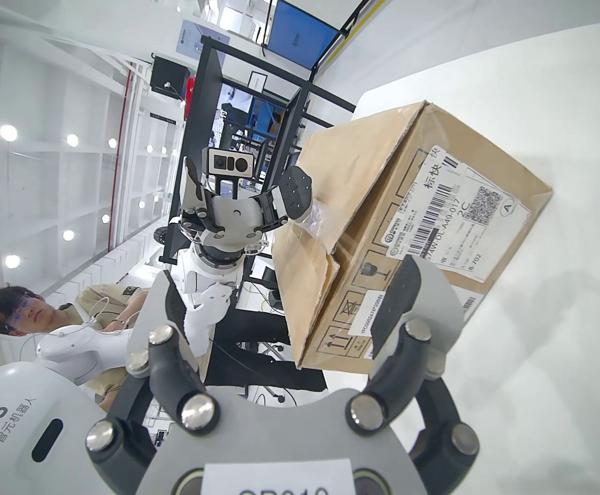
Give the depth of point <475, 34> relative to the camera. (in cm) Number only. 100.1
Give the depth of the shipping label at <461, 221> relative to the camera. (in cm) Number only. 18.1
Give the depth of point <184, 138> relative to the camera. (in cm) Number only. 76.0
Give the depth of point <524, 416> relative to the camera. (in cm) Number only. 16.4
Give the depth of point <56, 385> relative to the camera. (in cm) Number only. 37.9
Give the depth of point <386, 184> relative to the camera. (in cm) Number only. 16.2
